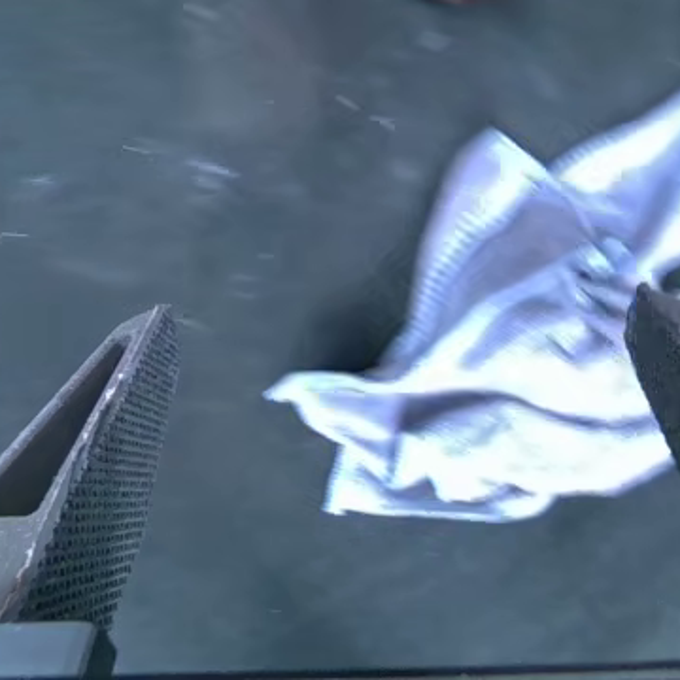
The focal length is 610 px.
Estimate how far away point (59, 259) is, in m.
0.213
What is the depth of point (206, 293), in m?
0.225
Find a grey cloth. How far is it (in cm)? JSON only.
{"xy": [497, 422], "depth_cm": 22.4}
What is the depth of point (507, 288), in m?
0.198
